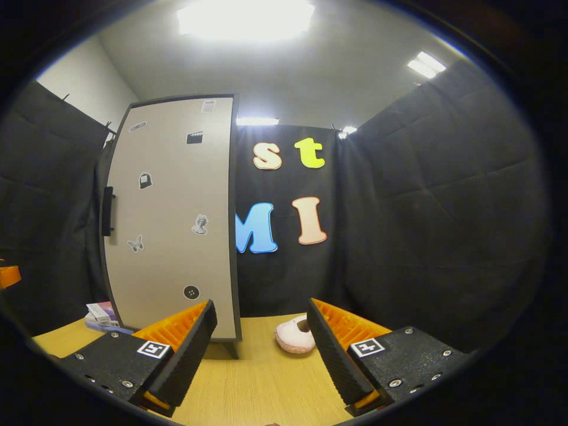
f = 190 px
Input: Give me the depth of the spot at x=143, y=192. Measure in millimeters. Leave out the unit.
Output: 376
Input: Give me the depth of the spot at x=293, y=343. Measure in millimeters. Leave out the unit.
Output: 449
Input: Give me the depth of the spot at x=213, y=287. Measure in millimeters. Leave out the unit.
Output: 401
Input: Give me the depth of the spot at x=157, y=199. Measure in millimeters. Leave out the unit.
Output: 385
